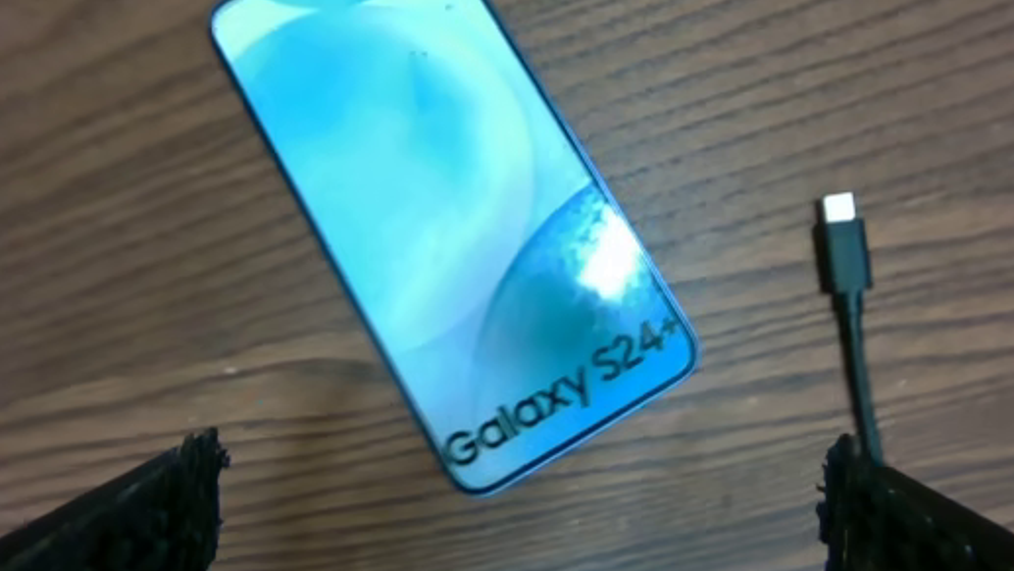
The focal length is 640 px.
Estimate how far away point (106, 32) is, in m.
0.194
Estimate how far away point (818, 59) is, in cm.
18.5
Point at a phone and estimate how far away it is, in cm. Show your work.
Pixel: (457, 197)
Opposite edges: (334, 262), (568, 127)
Size in pixels = √((568 - 334)² + (262 - 127)²) = 270 px
Physical size ≈ 7.4 cm
Distance = focal length × physical size / size in pixels = 640 × 7.4 / 270 = 17.5 cm
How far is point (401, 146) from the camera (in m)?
0.177
